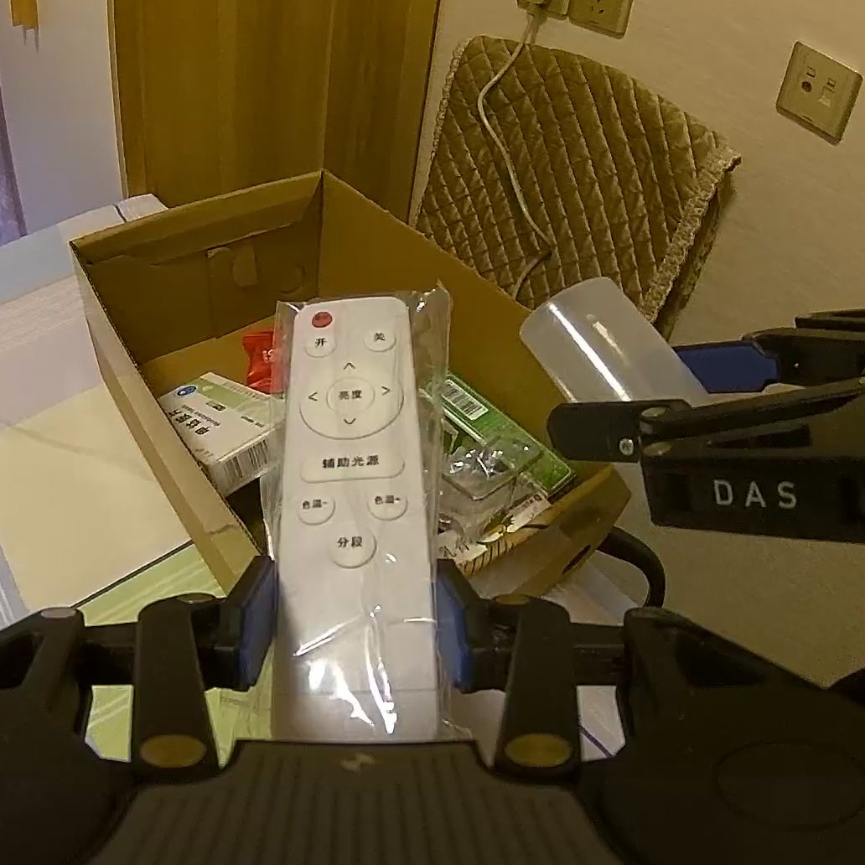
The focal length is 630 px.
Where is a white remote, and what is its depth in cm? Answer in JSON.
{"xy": [357, 674], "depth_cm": 13.5}
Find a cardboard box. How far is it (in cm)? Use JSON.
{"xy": [180, 280], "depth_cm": 45.6}
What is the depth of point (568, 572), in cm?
36.7
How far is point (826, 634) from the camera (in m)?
0.706
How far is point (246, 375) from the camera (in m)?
0.474
